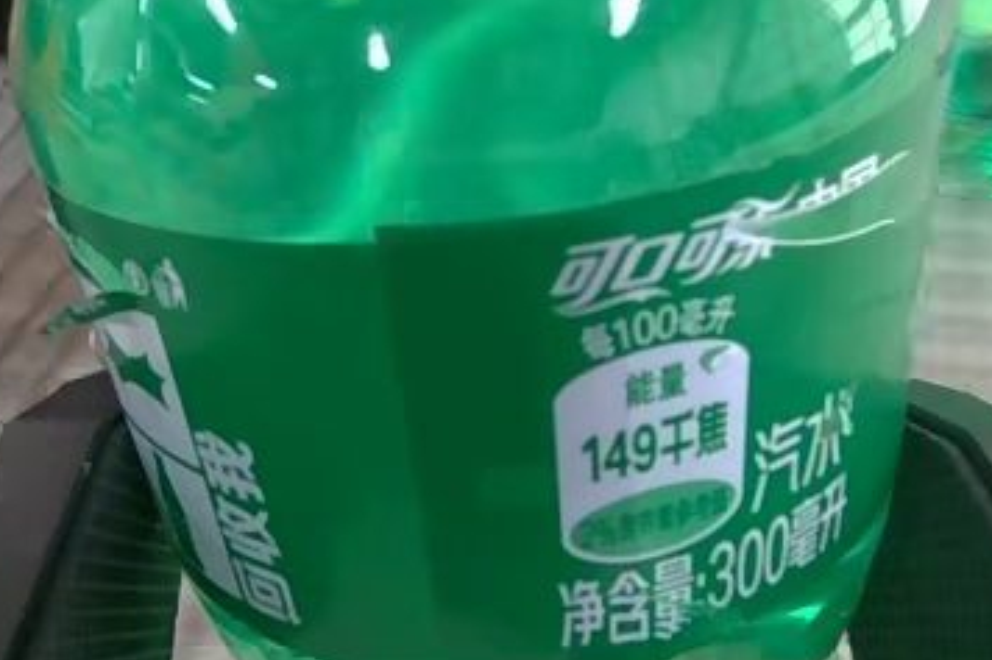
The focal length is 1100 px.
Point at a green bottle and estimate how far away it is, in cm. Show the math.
Position in the image: (475, 494)
Opposite edges: (98, 334), (907, 334)
Size in the image = 907 - 98 = 809 px
Actual size ≈ 4.8 cm
Distance = focal length × actual size / size in the image = 1100 × 4.8 / 809 = 6.5 cm
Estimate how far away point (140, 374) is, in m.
0.064
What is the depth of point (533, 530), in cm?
6.0
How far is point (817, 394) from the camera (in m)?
0.062
